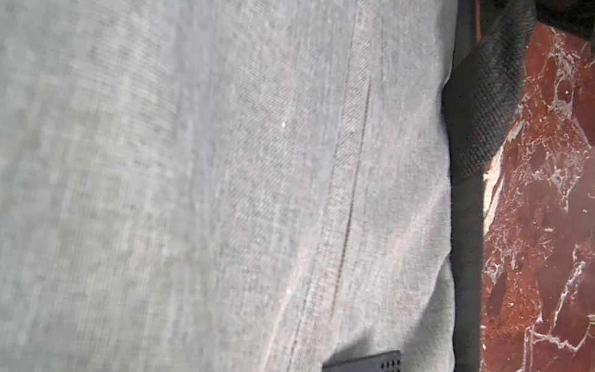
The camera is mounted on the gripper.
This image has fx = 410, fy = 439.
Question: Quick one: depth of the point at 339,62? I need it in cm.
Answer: It's 13.5 centimeters away.

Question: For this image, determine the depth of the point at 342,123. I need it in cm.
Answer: It's 13.7 centimeters away.

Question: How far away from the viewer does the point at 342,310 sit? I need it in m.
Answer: It's 0.144 meters away.

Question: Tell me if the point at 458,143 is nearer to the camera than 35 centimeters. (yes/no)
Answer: yes

